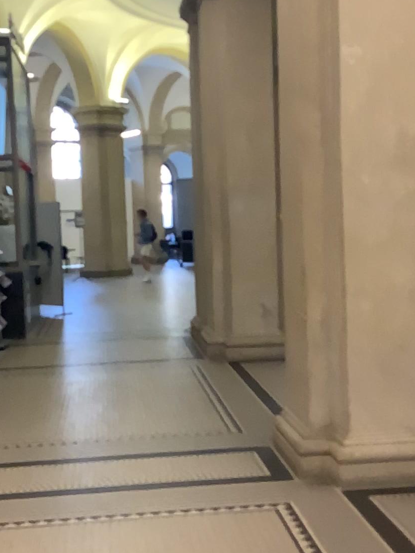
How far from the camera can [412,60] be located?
4544 mm

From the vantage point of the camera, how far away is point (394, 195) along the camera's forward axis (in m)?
4.59

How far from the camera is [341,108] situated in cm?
450

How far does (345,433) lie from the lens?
15.3ft

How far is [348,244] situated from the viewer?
457 centimetres

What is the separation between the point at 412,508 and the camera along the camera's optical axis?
4.25 metres

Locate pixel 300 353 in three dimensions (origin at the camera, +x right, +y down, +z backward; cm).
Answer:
(57, 48, -498)

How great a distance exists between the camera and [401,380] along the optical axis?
4.67m

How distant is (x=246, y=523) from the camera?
4.08m

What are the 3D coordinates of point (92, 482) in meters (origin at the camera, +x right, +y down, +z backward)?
(-0.68, 1.21, -4.66)

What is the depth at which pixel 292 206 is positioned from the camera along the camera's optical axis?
487cm
